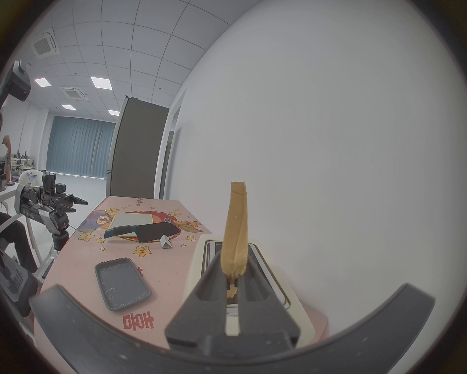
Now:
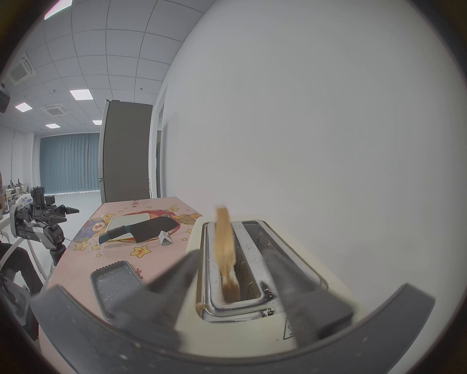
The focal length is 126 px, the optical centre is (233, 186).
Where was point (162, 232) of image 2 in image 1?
[163, 236]
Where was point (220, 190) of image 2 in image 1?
[222, 205]
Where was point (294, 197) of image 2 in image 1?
[286, 226]
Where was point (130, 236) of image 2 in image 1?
[134, 235]
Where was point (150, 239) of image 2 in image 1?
[151, 241]
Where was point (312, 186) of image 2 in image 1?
[302, 220]
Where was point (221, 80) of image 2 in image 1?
[237, 100]
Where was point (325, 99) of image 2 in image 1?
[328, 143]
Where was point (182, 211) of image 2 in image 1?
[183, 217]
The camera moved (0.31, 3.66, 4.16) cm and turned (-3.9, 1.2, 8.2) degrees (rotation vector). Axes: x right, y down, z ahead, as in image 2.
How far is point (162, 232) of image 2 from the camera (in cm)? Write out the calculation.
Same point in image 1: (163, 236)
Lens distortion: too large to triangulate
Depth ≈ 38.1 cm
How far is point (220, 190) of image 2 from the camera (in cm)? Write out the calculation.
Same point in image 1: (222, 205)
Lens distortion: small
Without the rotation = (222, 205) rotated by (3.9, -1.2, -8.2) degrees = (222, 198)
Shift in y = 198 − 190 = 8 px, too small to triangulate
Depth ≈ 50.3 cm
